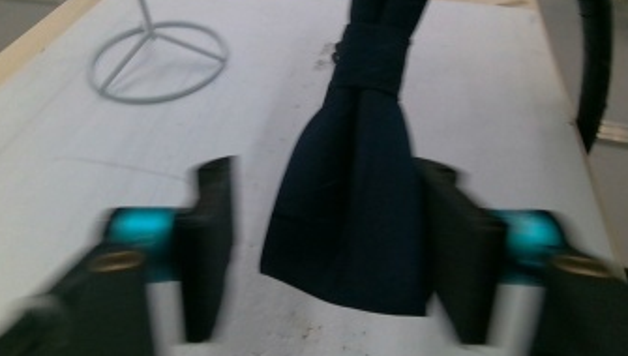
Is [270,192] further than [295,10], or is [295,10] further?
[295,10]

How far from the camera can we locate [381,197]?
9.1 cm

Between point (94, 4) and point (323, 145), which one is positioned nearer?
point (323, 145)

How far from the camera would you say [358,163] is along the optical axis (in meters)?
0.09

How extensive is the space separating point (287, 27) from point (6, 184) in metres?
0.30

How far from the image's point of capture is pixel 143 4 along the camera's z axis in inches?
13.57

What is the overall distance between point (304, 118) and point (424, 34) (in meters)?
0.18

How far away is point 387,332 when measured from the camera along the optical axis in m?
0.23

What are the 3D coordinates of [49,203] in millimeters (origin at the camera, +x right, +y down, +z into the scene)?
(-189, 18, 276)

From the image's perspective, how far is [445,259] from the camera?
8.9cm

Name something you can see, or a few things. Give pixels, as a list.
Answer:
- knot (373, 49)

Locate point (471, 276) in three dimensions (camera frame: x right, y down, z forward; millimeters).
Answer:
(29, 18, 79)

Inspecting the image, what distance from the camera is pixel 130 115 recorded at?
0.34 metres

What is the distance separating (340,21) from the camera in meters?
0.44

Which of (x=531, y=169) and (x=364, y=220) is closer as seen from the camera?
(x=364, y=220)

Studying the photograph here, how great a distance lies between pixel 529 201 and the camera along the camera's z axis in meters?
0.29

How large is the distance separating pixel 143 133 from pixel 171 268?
0.27m

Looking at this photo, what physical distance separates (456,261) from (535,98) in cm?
33.7
